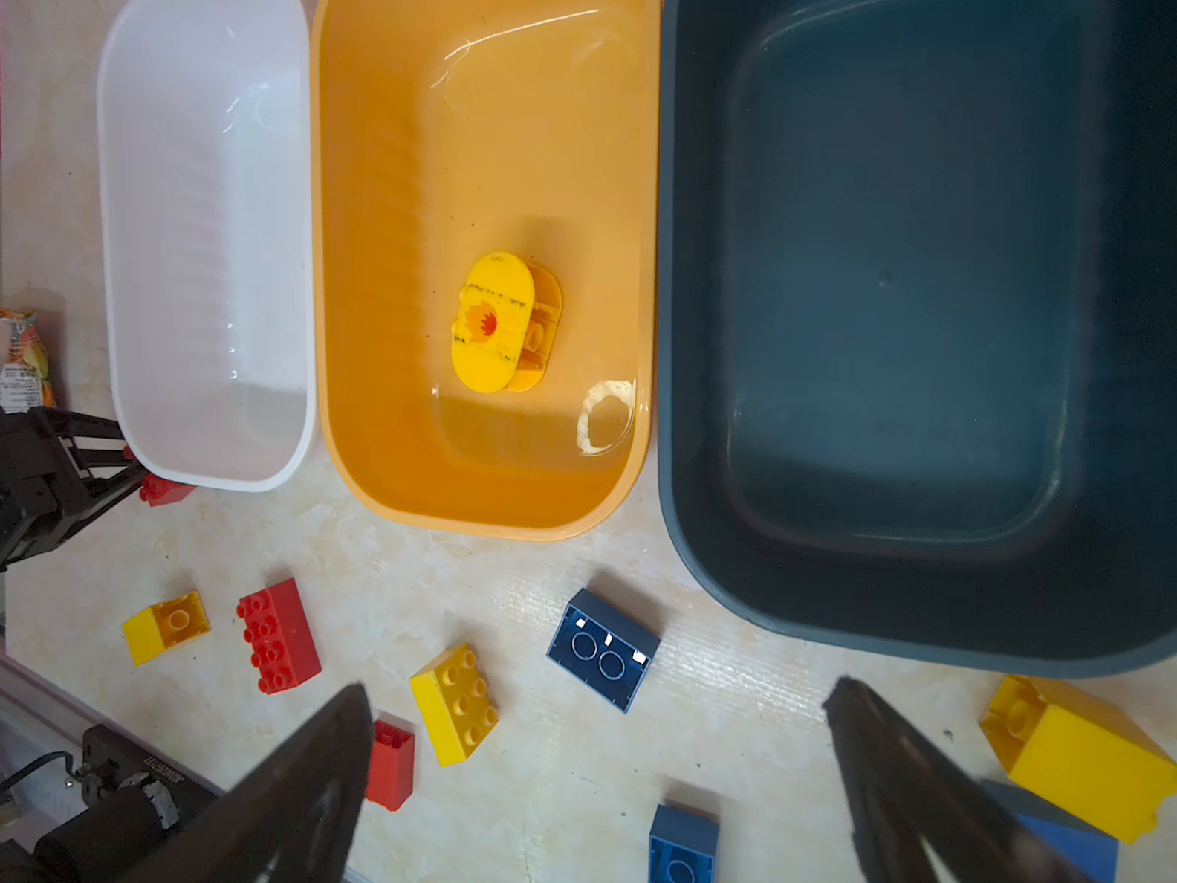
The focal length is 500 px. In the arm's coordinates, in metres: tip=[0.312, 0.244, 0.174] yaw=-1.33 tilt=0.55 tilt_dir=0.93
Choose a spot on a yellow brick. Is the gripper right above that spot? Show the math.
Yellow brick: at (452, 698)
Where the gripper would land: (687, 563)
Offset right in the image ≈ -0.137 m
Offset up in the image ≈ -0.098 m
Image right, in the arm's axes = (cos(yaw), sin(yaw)) = (cos(-1.33), sin(-1.33)) = (0.238, -0.971)
Image up, in the arm's axes = (-sin(yaw), cos(yaw)) = (0.971, 0.238)
Move = offset right × image right + offset up × image up = -0.137 × (0.238, -0.971) + (-0.098) × (0.971, 0.238) = (-0.128, 0.110) m
New position = tip + move = (0.312, 0.244) + (-0.128, 0.110) = (0.184, 0.354) m
Distance to move = √((-0.128)² + 0.110²) = 0.169 m
Lined up (within 0.02 m)? 0.169 ≥ 0.02, so no
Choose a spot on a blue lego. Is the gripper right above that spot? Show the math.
Blue lego: at (601, 645)
Where the gripper would land: (687, 563)
Offset right in the image ≈ -0.053 m
Offset up in the image ≈ -0.059 m
Image right, in the arm's axes = (cos(yaw), sin(yaw)) = (cos(-1.33), sin(-1.33)) = (0.238, -0.971)
Image up, in the arm's axes = (-sin(yaw), cos(yaw)) = (0.971, 0.238)
Move = offset right × image right + offset up × image up = -0.053 × (0.238, -0.971) + (-0.059) × (0.971, 0.238) = (-0.070, 0.037) m
New position = tip + move = (0.312, 0.244) + (-0.070, 0.037) = (0.242, 0.281) m
Distance to move = √((-0.070)² + 0.037²) = 0.079 m
Lined up (within 0.02 m)? 0.079 ≥ 0.02, so no
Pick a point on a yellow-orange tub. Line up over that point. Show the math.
Yellow-orange tub: at (487, 109)
Where the gripper would land: (687, 563)
Offset right in the image ≈ -0.121 m
Offset up in the image ≈ 0.202 m
Image right, in the arm's axes = (cos(yaw), sin(yaw)) = (cos(-1.33), sin(-1.33)) = (0.238, -0.971)
Image up, in the arm's axes = (-sin(yaw), cos(yaw)) = (0.971, 0.238)
Move = offset right × image right + offset up × image up = -0.121 × (0.238, -0.971) + 0.202 × (0.971, 0.238) = (0.167, 0.166) m
New position = tip + move = (0.312, 0.244) + (0.167, 0.166) = (0.479, 0.410) m
Distance to move = √(0.167² + 0.166²) = 0.235 m
Lined up already (within 0.02 m)? 0.235 ≥ 0.02, so no
